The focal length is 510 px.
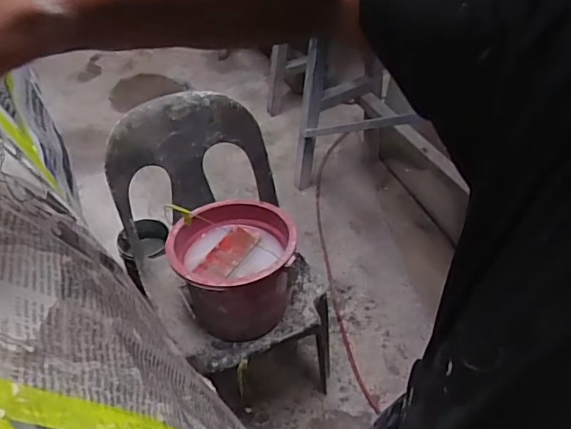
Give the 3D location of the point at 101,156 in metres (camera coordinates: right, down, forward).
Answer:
(-0.784, -0.246, 2.156)

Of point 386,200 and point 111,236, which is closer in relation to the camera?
point 111,236

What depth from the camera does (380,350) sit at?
157.0 centimetres

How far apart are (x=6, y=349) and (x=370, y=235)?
176.2cm

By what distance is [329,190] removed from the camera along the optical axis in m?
2.08

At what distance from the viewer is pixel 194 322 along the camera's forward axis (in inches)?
46.58

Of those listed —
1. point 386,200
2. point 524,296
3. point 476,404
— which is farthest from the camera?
point 386,200

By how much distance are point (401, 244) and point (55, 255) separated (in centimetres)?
168.7

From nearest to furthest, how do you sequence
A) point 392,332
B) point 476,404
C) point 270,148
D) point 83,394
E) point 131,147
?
1. point 83,394
2. point 476,404
3. point 131,147
4. point 392,332
5. point 270,148

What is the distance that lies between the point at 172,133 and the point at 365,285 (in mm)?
866

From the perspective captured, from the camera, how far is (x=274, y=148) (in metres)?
2.33

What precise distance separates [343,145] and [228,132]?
3.405 feet

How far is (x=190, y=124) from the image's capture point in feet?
4.01

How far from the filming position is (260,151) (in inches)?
51.51

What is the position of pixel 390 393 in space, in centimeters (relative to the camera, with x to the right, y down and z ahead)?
(30.4, 52.1, 147.1)

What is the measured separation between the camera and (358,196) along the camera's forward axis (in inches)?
81.24

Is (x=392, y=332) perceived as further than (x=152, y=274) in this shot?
Yes

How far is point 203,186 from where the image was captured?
4.232ft

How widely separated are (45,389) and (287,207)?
1.79m

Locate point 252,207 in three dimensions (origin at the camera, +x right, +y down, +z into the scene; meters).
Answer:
(-0.078, -0.016, 1.194)

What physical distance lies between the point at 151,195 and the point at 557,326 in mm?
1971

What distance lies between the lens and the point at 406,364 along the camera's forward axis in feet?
5.04
